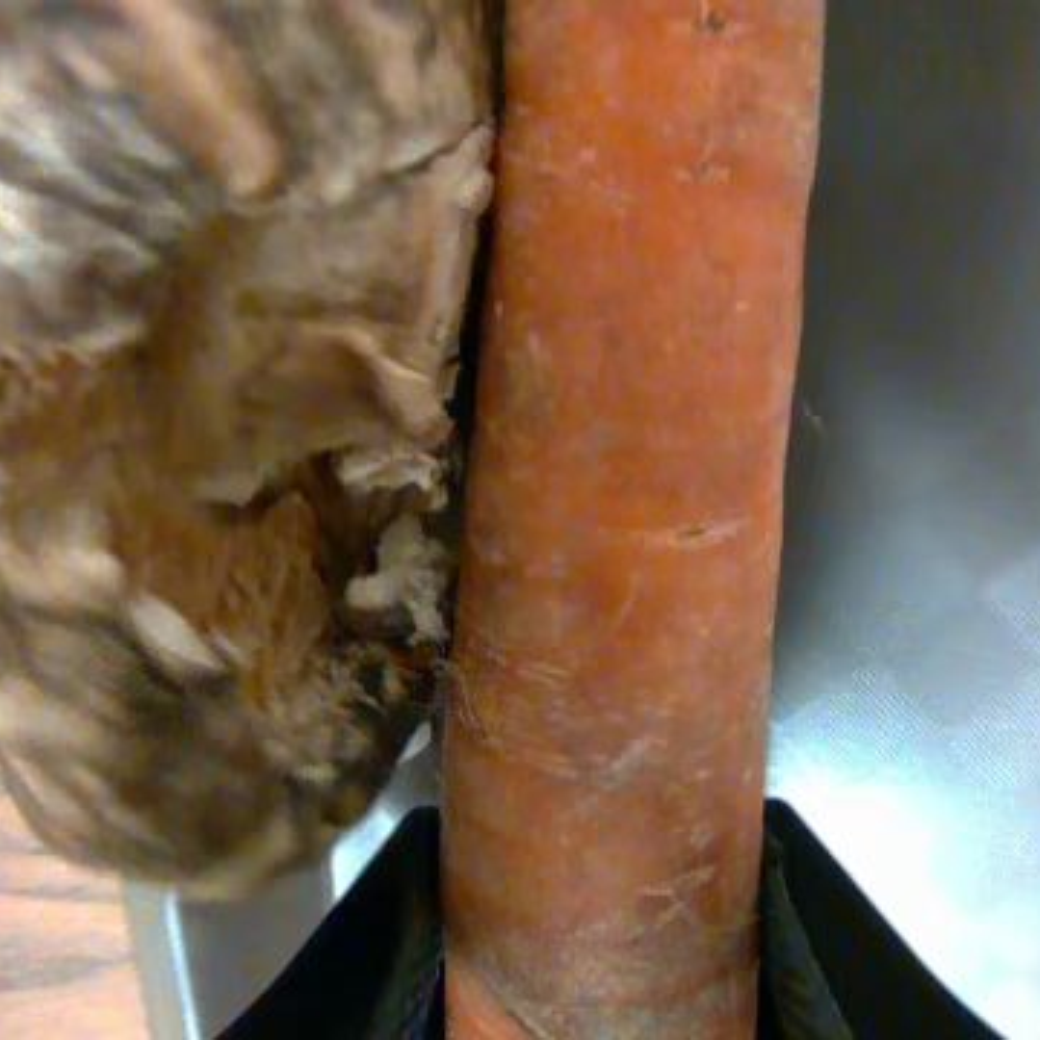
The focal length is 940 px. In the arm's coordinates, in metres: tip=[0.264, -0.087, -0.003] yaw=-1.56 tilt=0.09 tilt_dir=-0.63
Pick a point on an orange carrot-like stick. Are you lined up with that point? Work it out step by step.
Orange carrot-like stick: at (660, 131)
Spot straight below the gripper: (595, 853)
Error right in the picture ≈ 0.004 m
Error up in the picture ≈ 0.067 m
Picture right, in the arm's axes = (cos(yaw), sin(yaw)) = (cos(-1.56), sin(-1.56)) = (0.011, -1.000)
Picture up, in the arm's axes = (-sin(yaw), cos(yaw)) = (1.000, 0.011)
Move = error right * picture right + error up * picture up = 0.004 * (0.011, -1.000) + 0.067 * (1.000, 0.011) = (0.067, -0.003) m
Goal = tip + move = (0.264, -0.087) + (0.067, -0.003) = (0.331, -0.090) m
Length of the move = sqrt(0.067^2 + (-0.003)^2) = 0.067 m
Lined up (within 0.02 m)? 0.067 >= 0.02, so no
